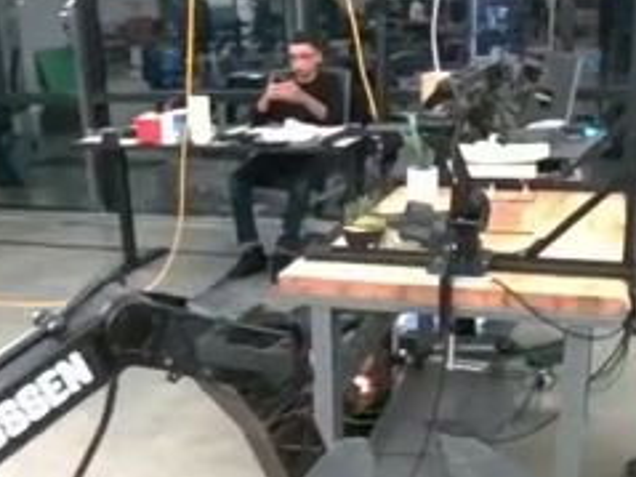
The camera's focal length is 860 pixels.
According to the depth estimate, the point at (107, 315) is 45 centimetres from the camera.
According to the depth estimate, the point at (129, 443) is 293 centimetres from the camera.
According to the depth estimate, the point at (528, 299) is 176 centimetres from the camera.
